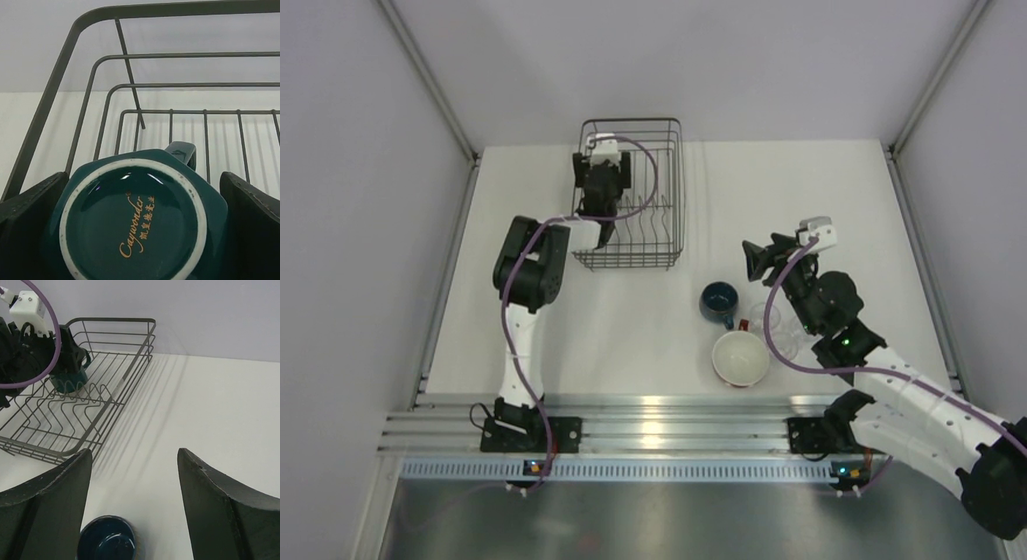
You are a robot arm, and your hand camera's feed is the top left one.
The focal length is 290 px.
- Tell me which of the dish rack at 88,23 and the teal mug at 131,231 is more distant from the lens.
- the dish rack
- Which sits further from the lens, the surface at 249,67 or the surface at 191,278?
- the surface at 249,67
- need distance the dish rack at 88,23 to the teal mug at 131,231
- approximately 6.7 inches
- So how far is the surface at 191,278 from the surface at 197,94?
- approximately 9.5 inches
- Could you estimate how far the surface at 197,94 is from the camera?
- approximately 11.8 inches
